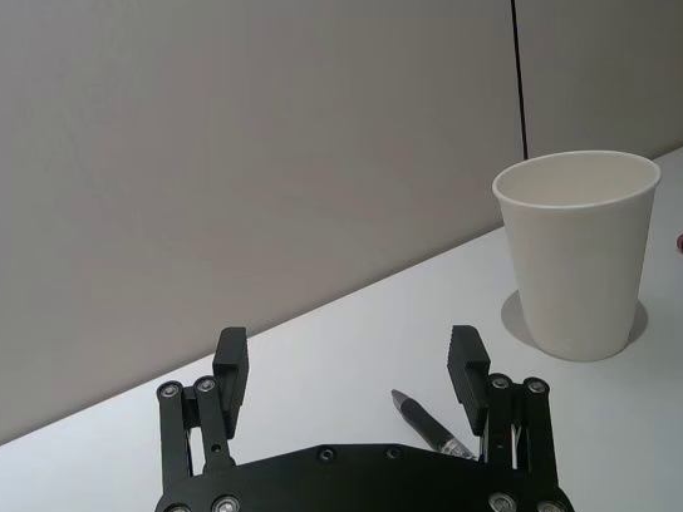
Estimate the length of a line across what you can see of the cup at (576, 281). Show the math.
True span ~ 13.3 cm
Edge pixels: (576, 151), (576, 360)
Span in the image = 360 - 151 = 209 px
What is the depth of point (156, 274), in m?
0.380
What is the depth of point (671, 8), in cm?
49.5
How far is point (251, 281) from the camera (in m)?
0.414
